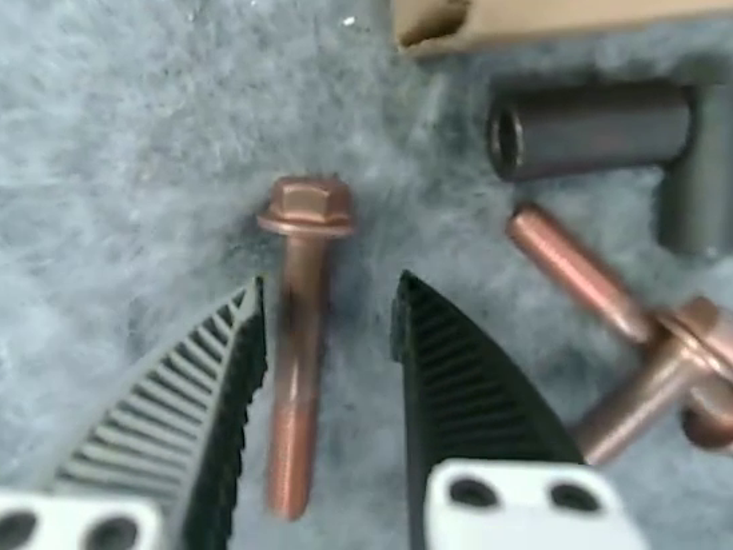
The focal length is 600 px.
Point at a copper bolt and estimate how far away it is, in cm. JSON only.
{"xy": [298, 362], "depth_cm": 12.5}
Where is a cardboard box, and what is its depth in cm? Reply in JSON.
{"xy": [546, 4], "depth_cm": 9.0}
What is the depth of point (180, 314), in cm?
13.2
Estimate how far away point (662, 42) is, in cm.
13.3
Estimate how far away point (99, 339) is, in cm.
13.2
